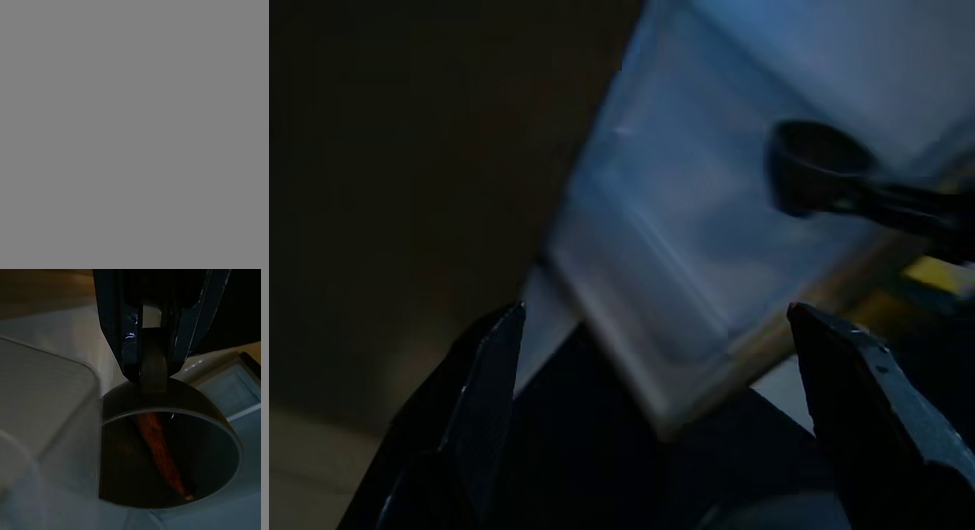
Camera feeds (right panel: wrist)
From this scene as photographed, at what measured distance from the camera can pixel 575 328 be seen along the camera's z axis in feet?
3.071

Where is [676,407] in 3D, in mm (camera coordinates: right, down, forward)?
(91, 255, 761)

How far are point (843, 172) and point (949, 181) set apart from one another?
0.449 ft

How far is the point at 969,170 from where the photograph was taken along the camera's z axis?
411 millimetres

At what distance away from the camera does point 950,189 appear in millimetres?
420

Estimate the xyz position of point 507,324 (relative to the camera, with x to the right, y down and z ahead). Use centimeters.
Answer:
(-2.7, 1.4, 10.0)

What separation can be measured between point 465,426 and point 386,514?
0.053ft

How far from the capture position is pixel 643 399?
82.2cm

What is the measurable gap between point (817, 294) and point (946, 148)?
0.196 meters

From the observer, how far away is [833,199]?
392mm

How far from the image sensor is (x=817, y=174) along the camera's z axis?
0.358 meters

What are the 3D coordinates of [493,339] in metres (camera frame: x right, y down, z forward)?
(-0.028, 0.016, 0.092)

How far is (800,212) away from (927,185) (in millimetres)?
133

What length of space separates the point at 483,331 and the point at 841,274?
0.489 metres

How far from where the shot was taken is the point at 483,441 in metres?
0.079

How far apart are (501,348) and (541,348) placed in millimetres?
803

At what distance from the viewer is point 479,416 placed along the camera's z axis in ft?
0.259

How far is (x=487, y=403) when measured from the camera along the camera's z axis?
3.28 inches
